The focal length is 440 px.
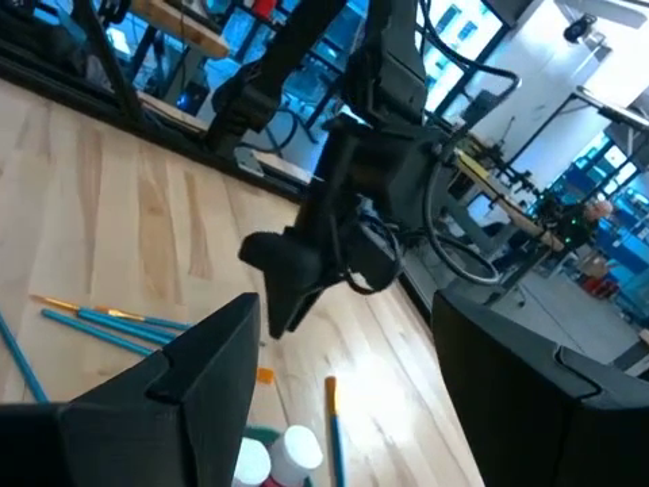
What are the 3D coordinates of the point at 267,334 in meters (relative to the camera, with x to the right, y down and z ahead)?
(-0.062, 0.098, 0.475)

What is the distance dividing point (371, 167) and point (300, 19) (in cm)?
33.4

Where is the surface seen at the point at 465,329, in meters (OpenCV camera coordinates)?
(0.028, 0.017, 0.088)

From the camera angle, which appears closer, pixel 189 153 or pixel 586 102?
pixel 189 153

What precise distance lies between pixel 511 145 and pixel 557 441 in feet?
16.042

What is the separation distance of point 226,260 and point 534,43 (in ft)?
17.915

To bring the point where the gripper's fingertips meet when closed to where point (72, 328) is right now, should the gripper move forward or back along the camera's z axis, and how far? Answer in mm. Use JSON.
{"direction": "forward", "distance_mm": 228}

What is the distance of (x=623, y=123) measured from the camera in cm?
392.3

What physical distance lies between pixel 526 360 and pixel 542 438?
0.011 m

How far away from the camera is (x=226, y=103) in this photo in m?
0.672

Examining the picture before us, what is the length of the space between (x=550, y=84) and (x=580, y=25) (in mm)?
654

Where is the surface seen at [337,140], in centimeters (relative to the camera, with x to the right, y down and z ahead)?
(1.1, -9.1, 38.9)

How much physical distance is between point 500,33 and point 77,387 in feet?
18.820

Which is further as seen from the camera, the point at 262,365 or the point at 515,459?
the point at 262,365

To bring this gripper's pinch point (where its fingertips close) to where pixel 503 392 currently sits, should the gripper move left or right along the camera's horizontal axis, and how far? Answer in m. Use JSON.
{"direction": "right", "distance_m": 0.022}

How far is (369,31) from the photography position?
15.89 inches

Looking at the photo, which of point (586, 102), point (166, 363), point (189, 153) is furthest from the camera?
point (586, 102)

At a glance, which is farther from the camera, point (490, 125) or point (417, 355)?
point (490, 125)

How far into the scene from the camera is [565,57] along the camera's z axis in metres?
4.763

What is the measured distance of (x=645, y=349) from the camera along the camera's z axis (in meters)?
2.525

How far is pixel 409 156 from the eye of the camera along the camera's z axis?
32.9 cm

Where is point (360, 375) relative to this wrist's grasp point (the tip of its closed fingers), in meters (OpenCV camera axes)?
(0.034, 0.138, 0.413)

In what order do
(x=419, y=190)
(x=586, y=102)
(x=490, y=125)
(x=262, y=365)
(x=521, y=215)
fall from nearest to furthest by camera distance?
(x=419, y=190) → (x=262, y=365) → (x=521, y=215) → (x=586, y=102) → (x=490, y=125)

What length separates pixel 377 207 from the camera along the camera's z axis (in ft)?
1.154

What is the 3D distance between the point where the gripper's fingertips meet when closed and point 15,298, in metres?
0.325

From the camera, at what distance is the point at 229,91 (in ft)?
2.189

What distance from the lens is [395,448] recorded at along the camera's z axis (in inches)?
18.16
